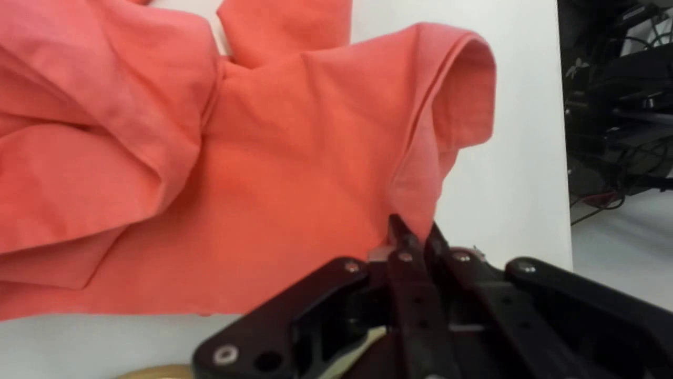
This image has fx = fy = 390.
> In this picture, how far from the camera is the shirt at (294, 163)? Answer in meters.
roughly 0.200 meters
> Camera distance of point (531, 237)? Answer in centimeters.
roughly 32.5 centimeters
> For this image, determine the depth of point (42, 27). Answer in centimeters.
roughly 13.2 centimeters
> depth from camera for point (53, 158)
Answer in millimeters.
roughly 171 millimeters
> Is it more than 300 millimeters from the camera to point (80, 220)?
no
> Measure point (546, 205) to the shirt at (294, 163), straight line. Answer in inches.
roughly 9.0 inches
